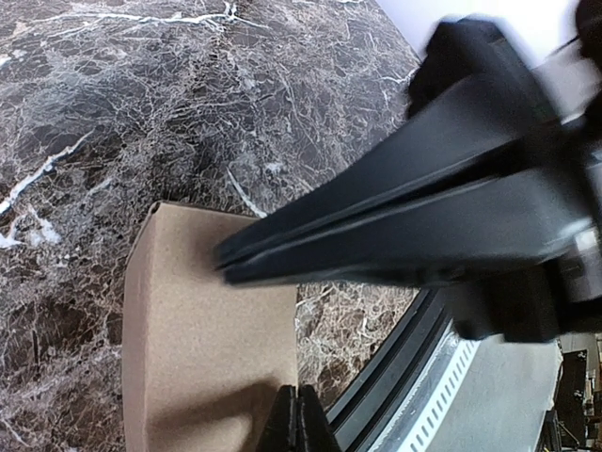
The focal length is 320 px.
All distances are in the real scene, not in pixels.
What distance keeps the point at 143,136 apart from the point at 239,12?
7.37 inches

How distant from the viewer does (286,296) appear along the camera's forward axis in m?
0.105

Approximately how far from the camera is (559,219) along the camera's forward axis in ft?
0.190

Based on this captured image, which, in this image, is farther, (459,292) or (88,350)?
(88,350)

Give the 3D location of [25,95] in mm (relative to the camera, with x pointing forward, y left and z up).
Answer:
(146, 173, 85)

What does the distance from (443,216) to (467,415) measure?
36.0 centimetres

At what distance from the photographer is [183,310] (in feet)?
0.284

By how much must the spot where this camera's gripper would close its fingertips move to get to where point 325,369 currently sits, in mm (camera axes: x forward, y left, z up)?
(122, -21, -47)

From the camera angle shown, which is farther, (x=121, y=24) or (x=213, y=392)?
(x=121, y=24)

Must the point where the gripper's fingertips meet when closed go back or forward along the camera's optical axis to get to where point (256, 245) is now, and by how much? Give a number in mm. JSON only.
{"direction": "back", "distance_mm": 19}

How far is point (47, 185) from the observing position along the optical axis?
147 millimetres

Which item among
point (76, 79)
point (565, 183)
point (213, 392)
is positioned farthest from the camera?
point (76, 79)

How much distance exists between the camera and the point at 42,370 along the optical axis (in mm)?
119

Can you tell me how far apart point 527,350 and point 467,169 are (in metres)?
0.582

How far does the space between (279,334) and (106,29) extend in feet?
0.829

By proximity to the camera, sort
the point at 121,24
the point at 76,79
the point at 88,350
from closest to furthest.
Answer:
the point at 88,350
the point at 76,79
the point at 121,24

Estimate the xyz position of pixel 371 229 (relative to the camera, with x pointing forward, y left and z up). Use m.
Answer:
(0.067, -0.017, 0.000)

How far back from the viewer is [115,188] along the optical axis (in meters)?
0.171

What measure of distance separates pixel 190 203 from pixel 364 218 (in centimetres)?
15.1

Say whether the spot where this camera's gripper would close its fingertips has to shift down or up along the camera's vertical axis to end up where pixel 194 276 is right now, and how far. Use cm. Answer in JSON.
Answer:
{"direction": "up", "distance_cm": 4.0}

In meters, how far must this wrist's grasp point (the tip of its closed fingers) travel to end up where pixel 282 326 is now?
0.025

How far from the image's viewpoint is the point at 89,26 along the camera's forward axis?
18.2 centimetres

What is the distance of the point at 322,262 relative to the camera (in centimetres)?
6.9

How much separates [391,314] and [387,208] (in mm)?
224

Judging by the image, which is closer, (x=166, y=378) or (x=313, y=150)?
(x=166, y=378)

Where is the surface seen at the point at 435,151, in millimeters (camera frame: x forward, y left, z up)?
(66, -32, 17)

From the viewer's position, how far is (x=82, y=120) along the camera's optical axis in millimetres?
167
